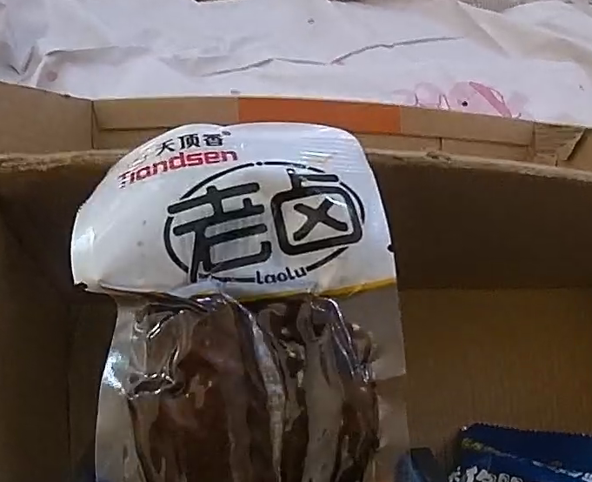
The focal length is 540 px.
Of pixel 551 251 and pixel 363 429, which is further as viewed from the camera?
pixel 551 251

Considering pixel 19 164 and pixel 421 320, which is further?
pixel 421 320

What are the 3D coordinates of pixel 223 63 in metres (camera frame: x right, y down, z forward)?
(-0.069, -0.179, 0.513)

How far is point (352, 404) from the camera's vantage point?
10.3cm

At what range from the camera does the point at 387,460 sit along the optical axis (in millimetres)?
106

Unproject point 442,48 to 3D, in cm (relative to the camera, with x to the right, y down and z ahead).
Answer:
(18.4, -24.5, 62.9)

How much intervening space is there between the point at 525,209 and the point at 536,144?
0.186 metres

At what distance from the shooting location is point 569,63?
2.023ft

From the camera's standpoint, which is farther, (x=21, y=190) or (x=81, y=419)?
(x=81, y=419)

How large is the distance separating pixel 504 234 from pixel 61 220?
0.483 ft

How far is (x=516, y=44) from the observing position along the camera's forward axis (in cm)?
65.4

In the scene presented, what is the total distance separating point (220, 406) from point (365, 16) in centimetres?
69.0

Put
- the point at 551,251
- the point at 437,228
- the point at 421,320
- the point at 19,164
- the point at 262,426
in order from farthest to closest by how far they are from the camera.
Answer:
the point at 421,320 → the point at 551,251 → the point at 437,228 → the point at 19,164 → the point at 262,426

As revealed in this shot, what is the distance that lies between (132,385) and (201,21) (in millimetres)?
613

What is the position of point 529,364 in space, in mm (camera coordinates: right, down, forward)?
(110, 54, 230)

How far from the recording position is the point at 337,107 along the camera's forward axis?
0.314 m

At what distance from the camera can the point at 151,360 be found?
0.326ft

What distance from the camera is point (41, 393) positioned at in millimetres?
159

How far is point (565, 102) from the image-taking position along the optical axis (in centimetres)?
52.7

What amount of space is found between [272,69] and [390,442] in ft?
1.517

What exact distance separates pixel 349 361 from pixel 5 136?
0.121 metres

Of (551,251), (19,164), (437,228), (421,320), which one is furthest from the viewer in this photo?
(421,320)

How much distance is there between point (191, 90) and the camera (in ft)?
1.448
